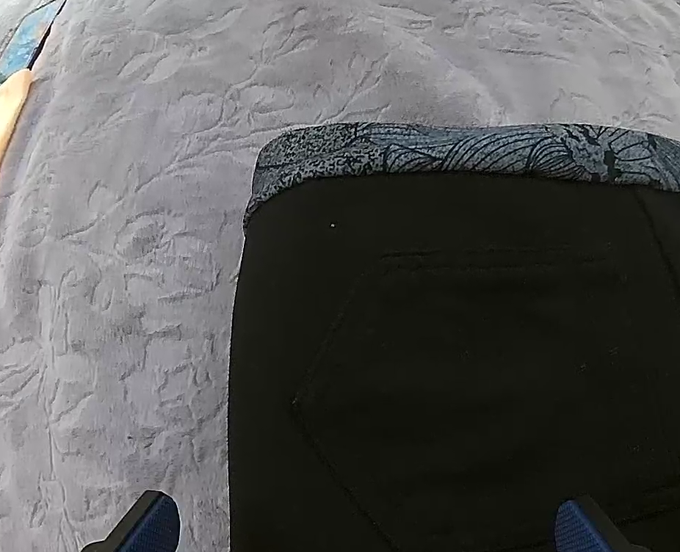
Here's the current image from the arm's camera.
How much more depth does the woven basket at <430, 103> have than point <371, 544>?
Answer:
not found
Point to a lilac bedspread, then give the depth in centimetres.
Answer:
<361, 26>, 24.2 cm
